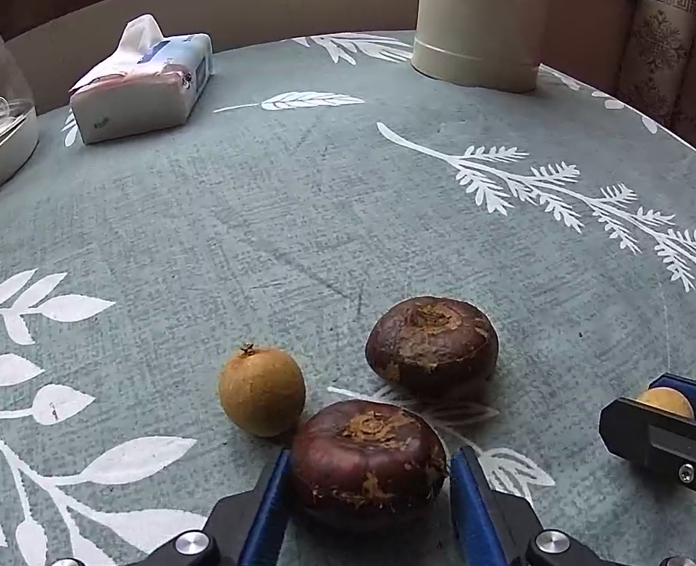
From the camera's viewpoint, the closer of point (527, 118) and point (313, 564) is point (313, 564).
As the crow flies, point (313, 564) to point (215, 331) is 92 millimetres.
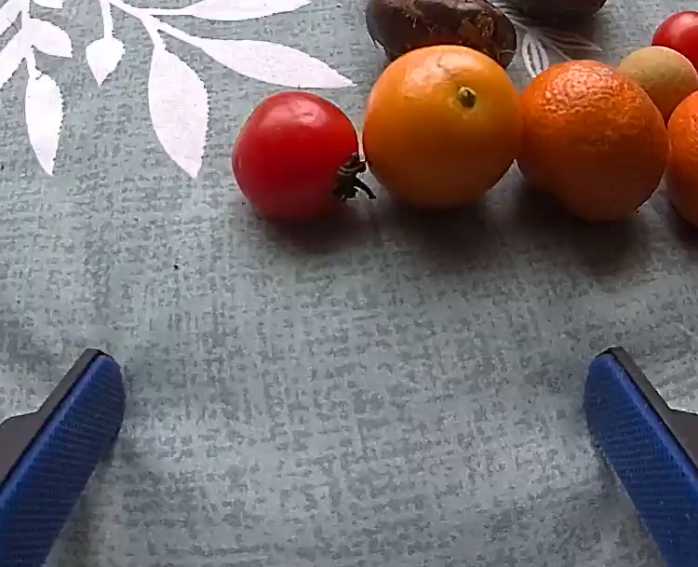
From the camera's viewpoint, the closer of point (93, 320) and point (394, 40) is point (93, 320).
As the crow flies, point (281, 271) to point (128, 246) is 38 millimetres.
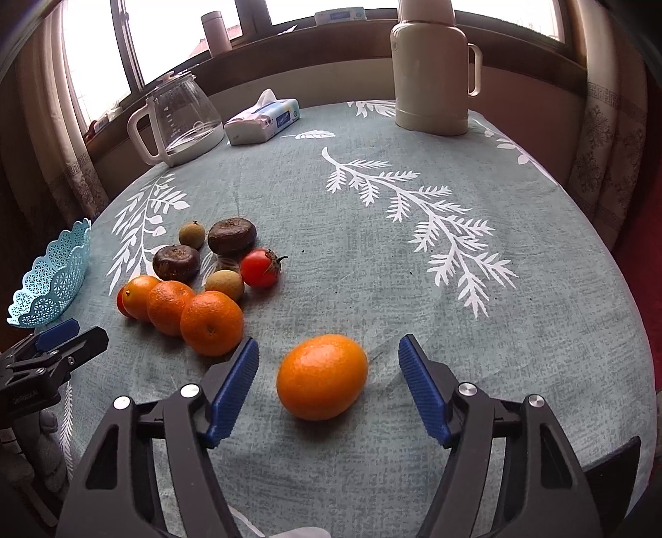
From the camera's viewpoint, the closer of point (301, 179) and point (366, 266) is point (366, 266).
As the crow flies, point (301, 179) to point (211, 83) is 608 millimetres.
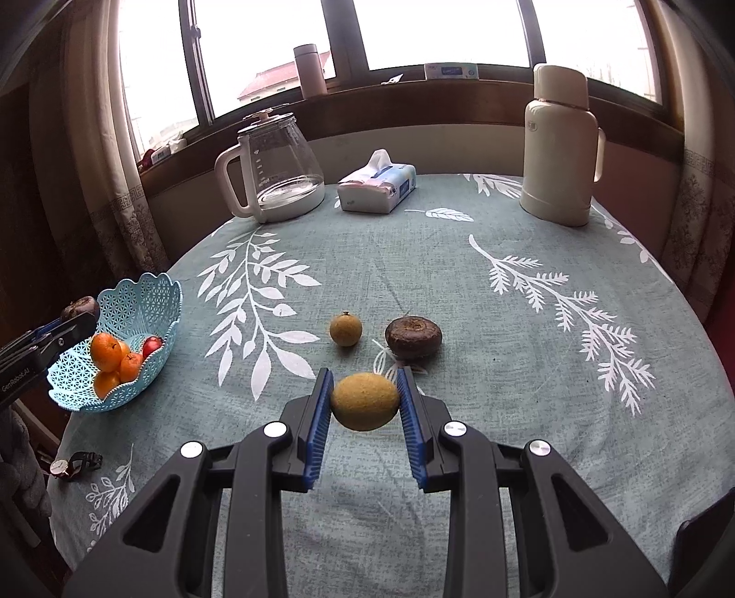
From the camera's viewpoint, the closer of point (436, 269) and point (527, 373) is point (527, 373).
As the crow flies, point (129, 304) to point (270, 179) is 332 millimetres.
